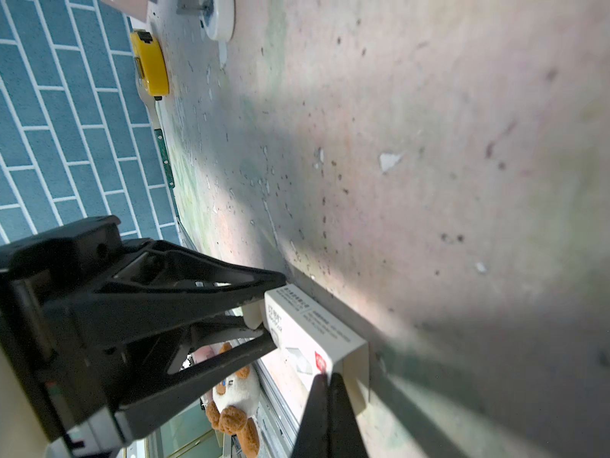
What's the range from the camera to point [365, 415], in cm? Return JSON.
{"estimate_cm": 10.1}
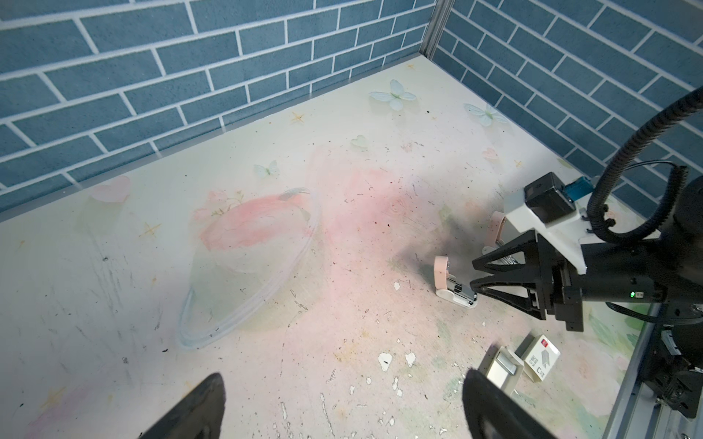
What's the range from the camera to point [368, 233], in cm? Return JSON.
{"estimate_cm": 40.6}
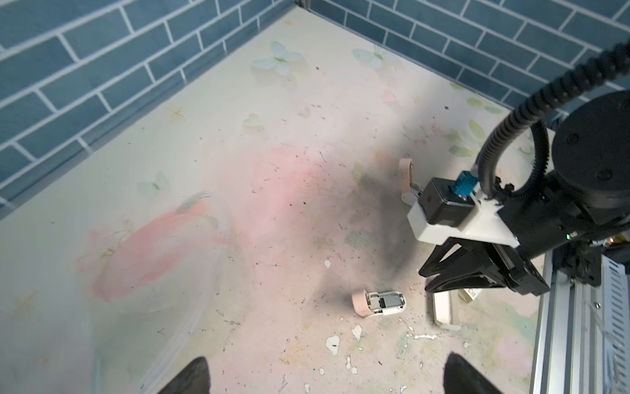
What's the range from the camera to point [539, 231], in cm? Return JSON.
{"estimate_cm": 20.7}
